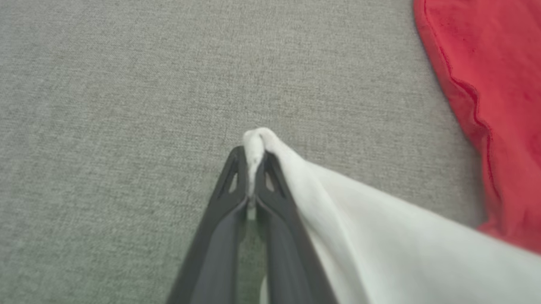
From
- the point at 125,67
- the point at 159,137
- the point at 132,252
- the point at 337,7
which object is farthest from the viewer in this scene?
the point at 337,7

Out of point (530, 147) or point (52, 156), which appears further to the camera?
point (530, 147)

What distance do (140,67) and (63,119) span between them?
0.046m

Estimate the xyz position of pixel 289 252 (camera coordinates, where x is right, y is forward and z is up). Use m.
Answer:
(0.004, 0.068, -0.023)

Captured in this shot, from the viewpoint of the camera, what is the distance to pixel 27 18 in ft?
0.536

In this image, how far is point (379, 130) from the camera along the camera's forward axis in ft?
0.453

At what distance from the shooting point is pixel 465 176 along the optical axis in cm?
13.1

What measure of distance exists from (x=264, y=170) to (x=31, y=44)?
0.164 meters

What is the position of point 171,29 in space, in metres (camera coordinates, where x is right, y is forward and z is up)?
(-0.059, 0.165, 0.074)

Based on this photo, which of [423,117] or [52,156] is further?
[423,117]

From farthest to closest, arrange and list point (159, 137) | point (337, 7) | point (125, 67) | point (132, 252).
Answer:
point (337, 7) > point (125, 67) > point (159, 137) > point (132, 252)

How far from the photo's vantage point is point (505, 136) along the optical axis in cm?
13.4

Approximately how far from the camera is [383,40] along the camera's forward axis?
0.588 ft

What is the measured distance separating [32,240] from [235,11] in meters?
0.164

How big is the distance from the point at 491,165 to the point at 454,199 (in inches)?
0.80

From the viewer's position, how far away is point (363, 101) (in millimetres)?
147

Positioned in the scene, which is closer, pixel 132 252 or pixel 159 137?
pixel 132 252

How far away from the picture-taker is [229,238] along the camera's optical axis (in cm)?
6.9

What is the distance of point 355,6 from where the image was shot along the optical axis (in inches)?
7.92

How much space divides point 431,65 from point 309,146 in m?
0.097

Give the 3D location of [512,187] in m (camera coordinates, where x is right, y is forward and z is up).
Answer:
(0.091, 0.117, -0.013)

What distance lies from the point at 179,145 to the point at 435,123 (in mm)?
120

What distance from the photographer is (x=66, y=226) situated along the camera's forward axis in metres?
0.099
